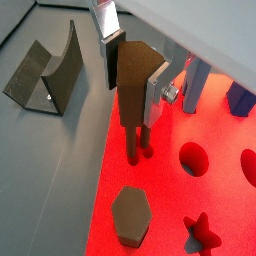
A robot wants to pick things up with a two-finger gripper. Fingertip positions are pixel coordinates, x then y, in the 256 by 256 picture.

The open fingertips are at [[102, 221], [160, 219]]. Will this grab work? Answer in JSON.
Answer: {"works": true}

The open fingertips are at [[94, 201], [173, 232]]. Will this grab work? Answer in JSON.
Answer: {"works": true}

